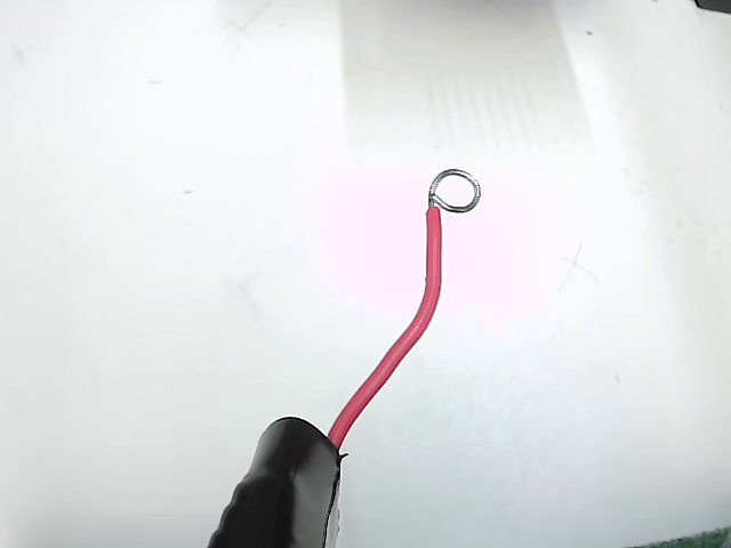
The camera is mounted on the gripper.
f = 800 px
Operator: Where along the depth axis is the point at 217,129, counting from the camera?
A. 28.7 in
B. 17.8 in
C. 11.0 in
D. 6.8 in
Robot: C
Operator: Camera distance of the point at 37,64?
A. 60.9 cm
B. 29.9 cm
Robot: B
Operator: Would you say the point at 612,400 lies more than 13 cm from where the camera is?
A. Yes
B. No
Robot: A
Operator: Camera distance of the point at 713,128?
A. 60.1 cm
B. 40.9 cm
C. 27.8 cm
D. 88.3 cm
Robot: C
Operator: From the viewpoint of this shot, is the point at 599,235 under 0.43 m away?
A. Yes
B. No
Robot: A
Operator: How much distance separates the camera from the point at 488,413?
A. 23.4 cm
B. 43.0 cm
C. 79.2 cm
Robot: A
